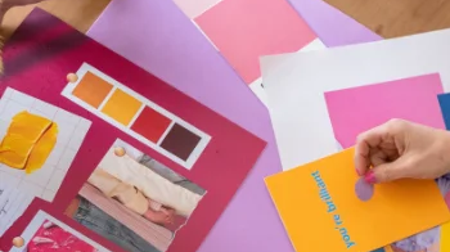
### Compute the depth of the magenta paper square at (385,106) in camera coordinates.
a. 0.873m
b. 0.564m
a

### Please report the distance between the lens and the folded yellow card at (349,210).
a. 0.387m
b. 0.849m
b

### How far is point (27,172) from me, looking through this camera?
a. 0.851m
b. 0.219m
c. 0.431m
a

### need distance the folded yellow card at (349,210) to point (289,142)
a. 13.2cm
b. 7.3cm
b

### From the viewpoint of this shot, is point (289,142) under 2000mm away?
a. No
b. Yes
b

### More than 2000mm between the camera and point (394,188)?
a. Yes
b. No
b

